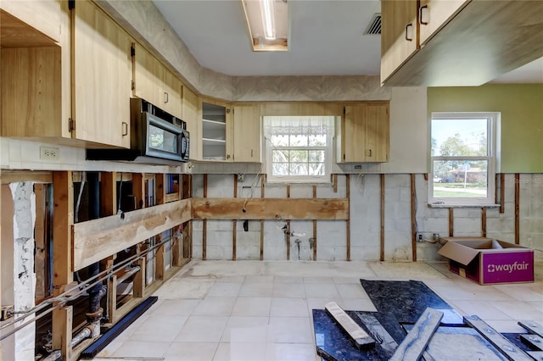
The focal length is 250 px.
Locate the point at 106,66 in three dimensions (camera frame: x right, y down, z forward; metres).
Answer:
(-1.01, -0.70, 1.54)

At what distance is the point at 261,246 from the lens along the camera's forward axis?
3.62 m

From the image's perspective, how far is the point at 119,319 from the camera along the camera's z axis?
208cm

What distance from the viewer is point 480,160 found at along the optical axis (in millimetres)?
3611

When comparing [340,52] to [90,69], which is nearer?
[90,69]

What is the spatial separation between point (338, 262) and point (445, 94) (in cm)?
281

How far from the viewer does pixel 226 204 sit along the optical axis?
361 centimetres

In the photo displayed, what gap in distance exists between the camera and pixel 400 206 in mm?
3557

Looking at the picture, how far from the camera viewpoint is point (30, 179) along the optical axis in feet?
4.86

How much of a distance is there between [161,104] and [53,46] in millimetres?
946

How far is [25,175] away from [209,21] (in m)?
1.75

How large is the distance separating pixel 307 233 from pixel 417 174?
1761 mm

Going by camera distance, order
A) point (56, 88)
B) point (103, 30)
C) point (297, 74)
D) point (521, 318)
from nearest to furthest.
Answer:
point (56, 88), point (103, 30), point (521, 318), point (297, 74)

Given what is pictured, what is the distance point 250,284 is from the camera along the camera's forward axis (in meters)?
2.80

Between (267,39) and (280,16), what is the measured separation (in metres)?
0.34

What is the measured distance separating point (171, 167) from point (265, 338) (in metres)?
2.14

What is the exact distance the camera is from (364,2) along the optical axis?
190cm

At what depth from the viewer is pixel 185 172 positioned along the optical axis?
3340 millimetres

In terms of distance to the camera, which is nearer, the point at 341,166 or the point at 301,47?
the point at 301,47

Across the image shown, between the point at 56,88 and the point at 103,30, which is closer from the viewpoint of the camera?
the point at 56,88

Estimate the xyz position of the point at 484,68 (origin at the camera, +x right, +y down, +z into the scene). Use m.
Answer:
(1.20, -0.63, 1.41)

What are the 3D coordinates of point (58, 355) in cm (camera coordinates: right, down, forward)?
(-135, 112, 160)

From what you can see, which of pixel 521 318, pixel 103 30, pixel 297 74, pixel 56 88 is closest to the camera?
pixel 56 88
